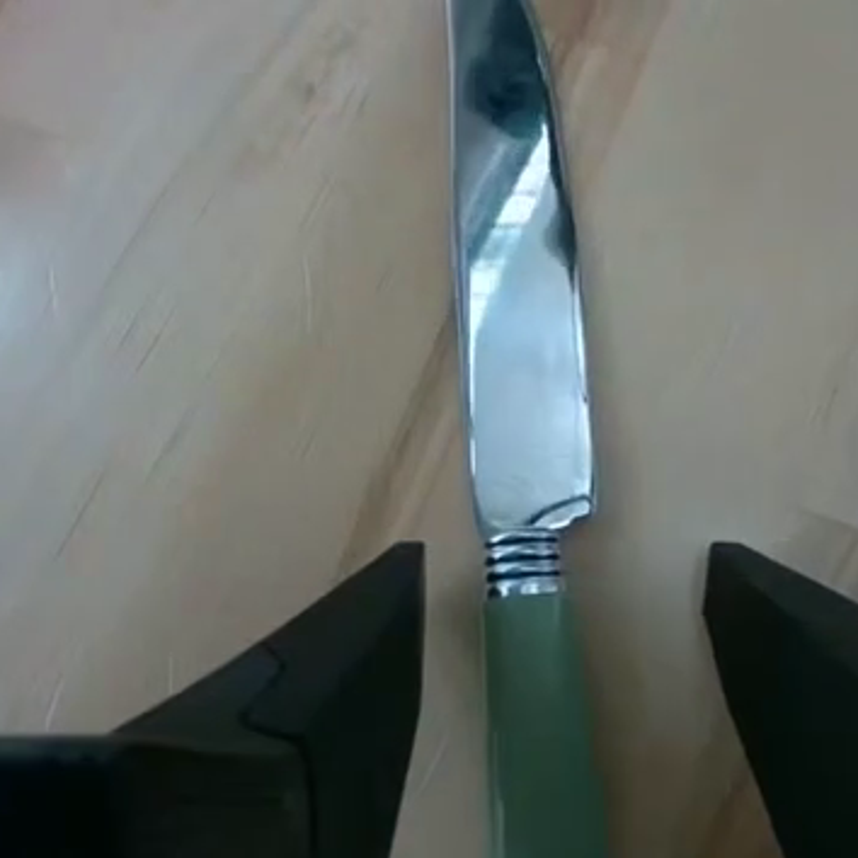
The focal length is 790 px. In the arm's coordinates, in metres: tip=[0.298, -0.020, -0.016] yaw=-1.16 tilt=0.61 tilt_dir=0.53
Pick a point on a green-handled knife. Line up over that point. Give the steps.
Green-handled knife: at (529, 578)
Where the gripper would land: (571, 575)
Offset right in the picture ≈ -0.005 m
Offset up in the picture ≈ -0.001 m
Picture right, in the arm's axes = (cos(yaw), sin(yaw)) = (cos(-1.16), sin(-1.16)) = (0.399, -0.917)
Picture up, in the arm's axes = (-sin(yaw), cos(yaw)) = (0.917, 0.399)
Move = offset right * picture right + offset up * picture up = -0.005 * (0.399, -0.917) + (-0.001) * (0.917, 0.399) = (-0.003, 0.004) m
New position = tip + move = (0.298, -0.020) + (-0.003, 0.004) = (0.295, -0.016) m
Length of the move = sqrt((-0.003)^2 + 0.004^2) = 0.005 m
Lined up to begin with (within 0.02 m)? 0.005 < 0.02, so yes
